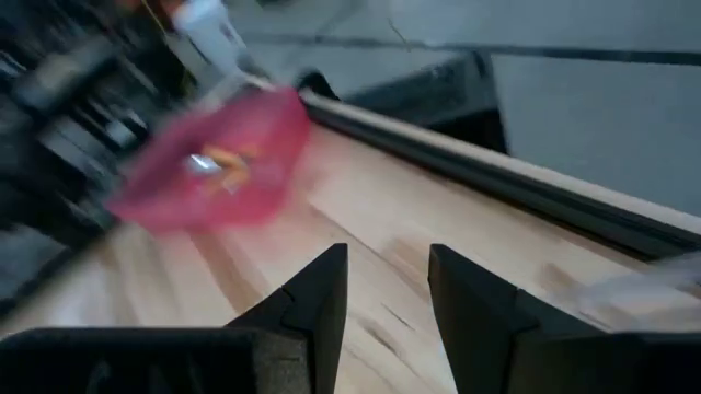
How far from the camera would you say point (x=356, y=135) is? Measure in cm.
44.0 cm.
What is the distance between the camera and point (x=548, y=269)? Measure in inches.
9.5 in.
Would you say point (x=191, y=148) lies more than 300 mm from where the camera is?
Yep.
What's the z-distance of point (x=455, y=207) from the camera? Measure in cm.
31.2 cm.
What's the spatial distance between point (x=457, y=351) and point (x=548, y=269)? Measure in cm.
19.3 cm.
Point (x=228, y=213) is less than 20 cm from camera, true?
Nope.
